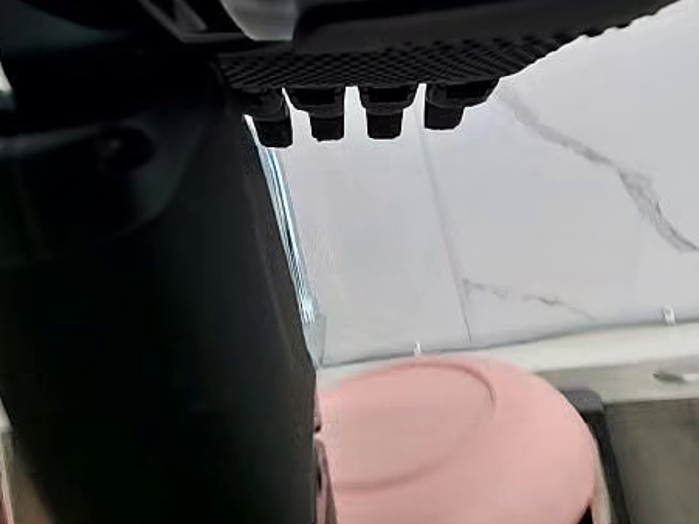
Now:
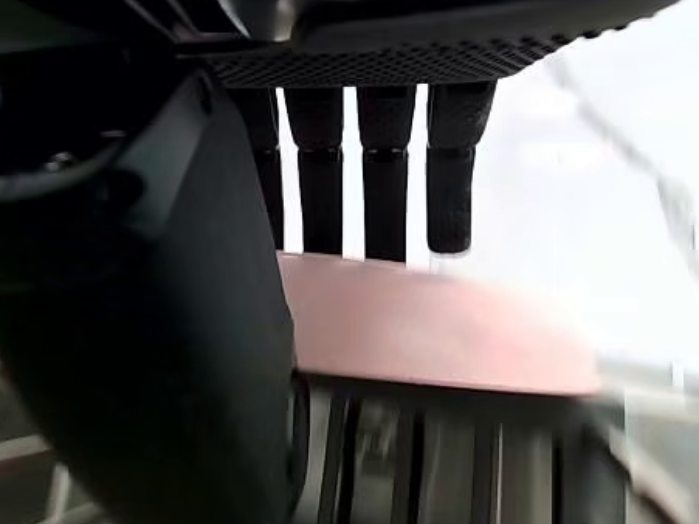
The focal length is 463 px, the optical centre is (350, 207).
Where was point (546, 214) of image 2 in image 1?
[536, 219]
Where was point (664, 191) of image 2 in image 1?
[624, 175]
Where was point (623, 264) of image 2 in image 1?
[607, 243]
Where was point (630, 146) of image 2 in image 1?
[587, 144]
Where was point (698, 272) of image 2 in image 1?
[667, 234]
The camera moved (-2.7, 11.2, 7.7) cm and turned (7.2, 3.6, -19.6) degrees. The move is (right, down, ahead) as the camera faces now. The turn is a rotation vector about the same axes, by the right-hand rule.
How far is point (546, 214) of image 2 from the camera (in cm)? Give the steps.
Same point in image 1: (536, 219)
Lens distortion: small
Without the rotation = (536, 219) rotated by (-7.2, -3.6, 19.6) degrees = (482, 333)
Disparity in y = 333 - 214 = 119 px
Pixels from centre = 333 - 207 = 126 px
Depth = (focal length * move down - pixels from centre * move ahead) / disparity = (463 * 11.2 - 126 * 7.7) / 119 = (5185.6 - 970.2) / 119 = 4215.4 / 119 = 35.4 cm
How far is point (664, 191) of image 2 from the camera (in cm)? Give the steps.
Same point in image 1: (624, 175)
Lens distortion: small
Without the rotation = (624, 175) rotated by (-7.2, -3.6, 19.6) degrees = (575, 319)
Disparity in y = 319 - 191 = 128 px
Pixels from centre = 319 - 207 = 112 px
Depth = (focal length * move down - pixels from centre * move ahead) / disparity = (463 * 11.2 - 112 * 7.7) / 128 = (5185.6 - 862.4) / 128 = 4323.2 / 128 = 33.8 cm
